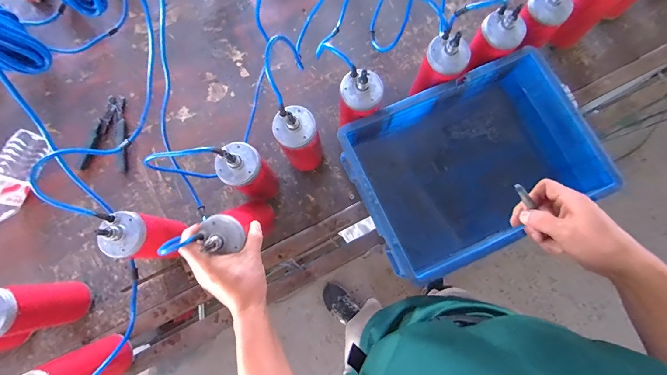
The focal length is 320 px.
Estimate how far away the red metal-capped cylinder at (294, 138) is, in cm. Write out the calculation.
Edges: (283, 109), (317, 167)
Actual span ~ 13.0 cm
Apparent span = sqrt((317 - 283)**2 + (167 - 109)**2) = 67 px
Depth = focal length * actual span / apparent span = 320 * 13.0 / 67 = 62.1 cm
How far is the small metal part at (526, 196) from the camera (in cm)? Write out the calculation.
Edges: (515, 184), (533, 209)
Actual span ~ 4.3 cm
Apparent span = sqrt((533 - 515)**2 + (209 - 184)**2) = 31 px
Depth = focal length * actual span / apparent span = 320 * 4.3 / 31 = 44.4 cm
